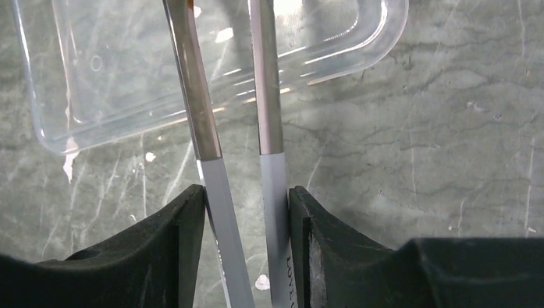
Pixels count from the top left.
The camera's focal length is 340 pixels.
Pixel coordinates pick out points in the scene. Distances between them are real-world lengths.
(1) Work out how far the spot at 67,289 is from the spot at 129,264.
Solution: 18 millimeters
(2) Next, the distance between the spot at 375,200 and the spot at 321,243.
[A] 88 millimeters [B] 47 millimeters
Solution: A
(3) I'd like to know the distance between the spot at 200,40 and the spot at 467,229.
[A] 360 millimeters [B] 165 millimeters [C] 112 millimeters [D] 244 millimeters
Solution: B
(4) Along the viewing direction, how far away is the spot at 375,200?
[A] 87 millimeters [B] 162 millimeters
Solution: B
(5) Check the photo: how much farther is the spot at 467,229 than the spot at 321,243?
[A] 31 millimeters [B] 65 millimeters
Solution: B
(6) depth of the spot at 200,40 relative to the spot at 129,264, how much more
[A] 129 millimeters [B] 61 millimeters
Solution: A
